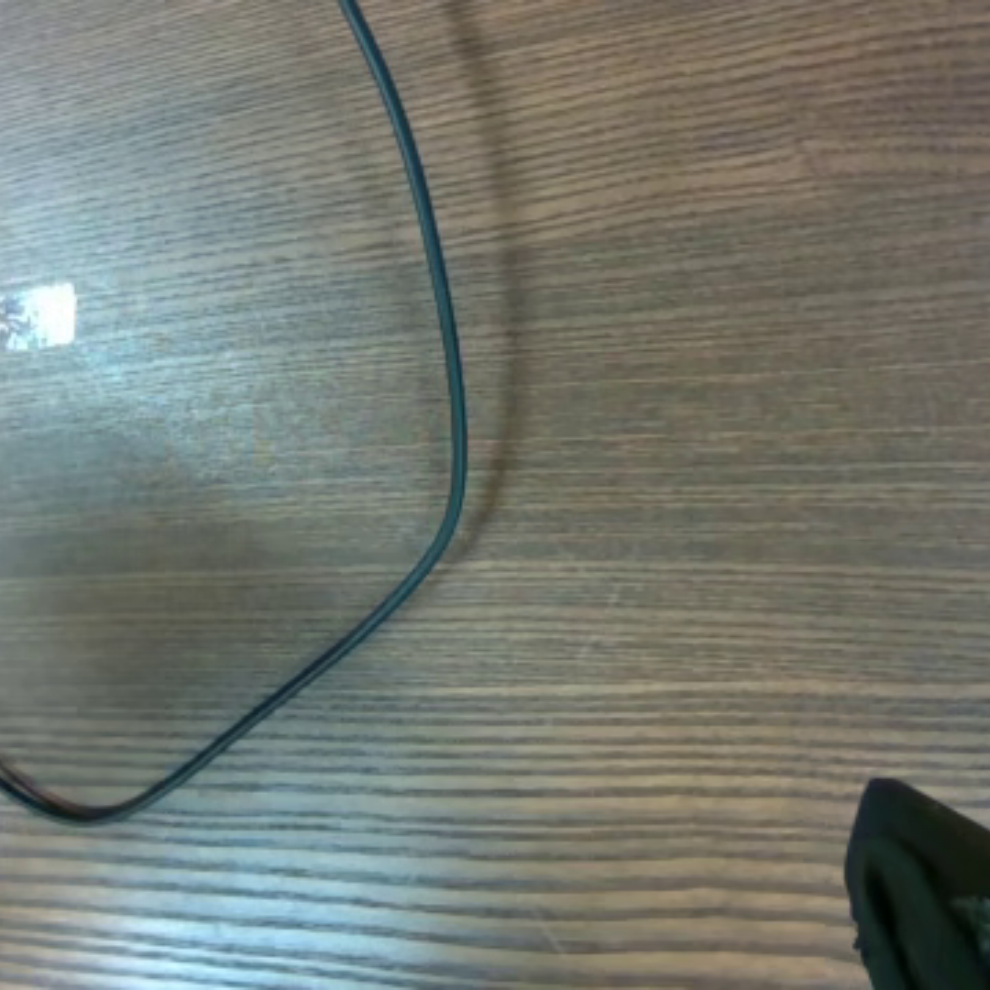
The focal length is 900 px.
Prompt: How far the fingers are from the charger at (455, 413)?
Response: roughly 159 millimetres

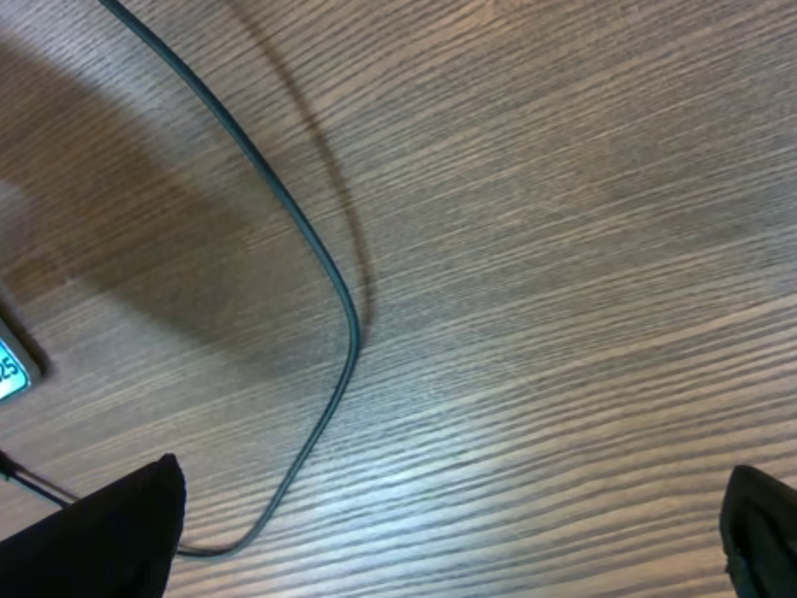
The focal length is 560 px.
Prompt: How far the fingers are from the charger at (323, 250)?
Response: roughly 140 millimetres

